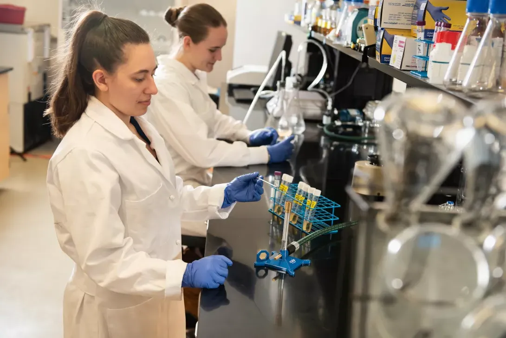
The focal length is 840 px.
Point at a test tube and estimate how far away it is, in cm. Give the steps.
Location: (421, 45)
Edge pixels: (420, 21), (421, 71)
Span in pixels = √((421 - 420)² + (71 - 21)²) = 50 px
True span ≈ 11.4 cm
Distance from the camera = focal length · true span / span in pixels = 840 · 11.4 / 50 = 191.5 cm
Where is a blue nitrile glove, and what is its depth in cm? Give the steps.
Location: (206, 272)
Edge pixels: (181, 282), (231, 263)
Span in pixels = √((231 - 181)² + (282 - 263)²) = 53 px
True span ≈ 11.4 cm
Distance from the camera = focal length · true span / span in pixels = 840 · 11.4 / 53 = 180.7 cm
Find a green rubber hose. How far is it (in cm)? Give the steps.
Location: (326, 231)
Edge pixels: (297, 242), (356, 221)
Span in pixels = √((356 - 297)² + (242 - 221)²) = 63 px
True span ≈ 15.0 cm
Distance from the camera = focal length · true span / span in pixels = 840 · 15.0 / 63 = 200.0 cm
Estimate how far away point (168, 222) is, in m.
2.044
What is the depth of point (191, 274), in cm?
180.0
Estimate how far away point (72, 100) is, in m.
1.926
